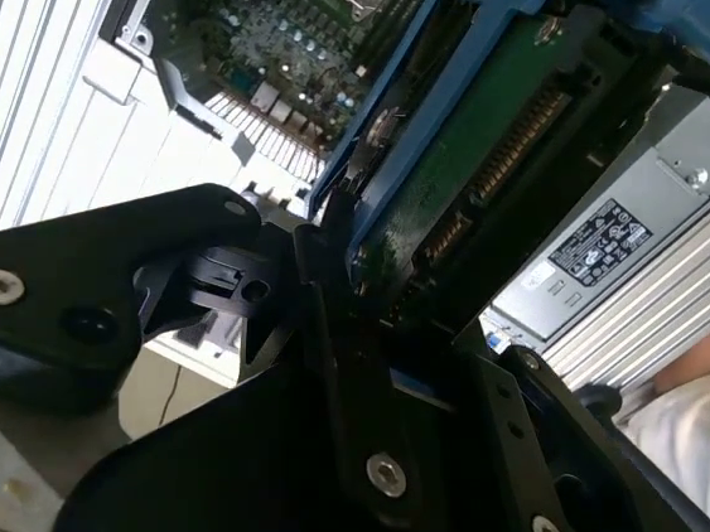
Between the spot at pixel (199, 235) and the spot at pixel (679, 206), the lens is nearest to the spot at pixel (199, 235).
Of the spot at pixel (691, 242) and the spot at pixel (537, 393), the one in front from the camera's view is the spot at pixel (537, 393).
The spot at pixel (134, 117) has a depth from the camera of 512 mm.
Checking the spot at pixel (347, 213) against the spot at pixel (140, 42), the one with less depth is the spot at pixel (347, 213).
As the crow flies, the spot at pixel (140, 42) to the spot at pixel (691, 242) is 421 mm.
